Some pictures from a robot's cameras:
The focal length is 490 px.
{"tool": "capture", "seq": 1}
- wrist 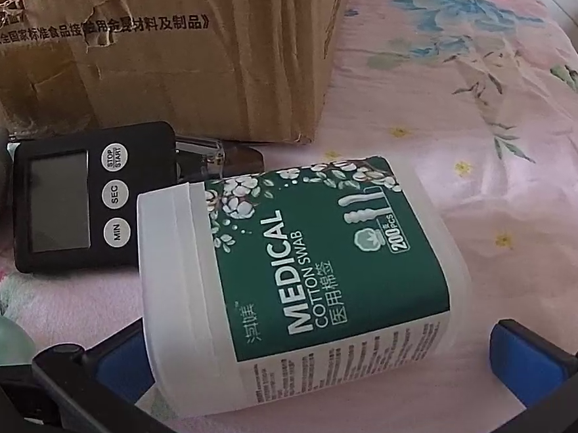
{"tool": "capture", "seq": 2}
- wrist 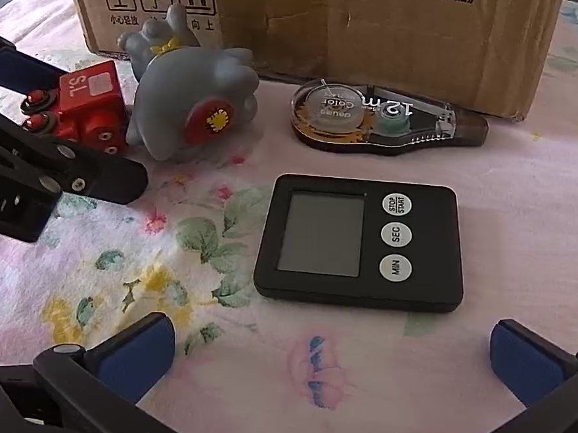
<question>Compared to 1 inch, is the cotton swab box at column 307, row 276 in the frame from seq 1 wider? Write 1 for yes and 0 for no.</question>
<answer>1</answer>
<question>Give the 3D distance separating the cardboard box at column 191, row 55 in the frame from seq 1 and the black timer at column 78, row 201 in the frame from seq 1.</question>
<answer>roughly 2.7 inches</answer>
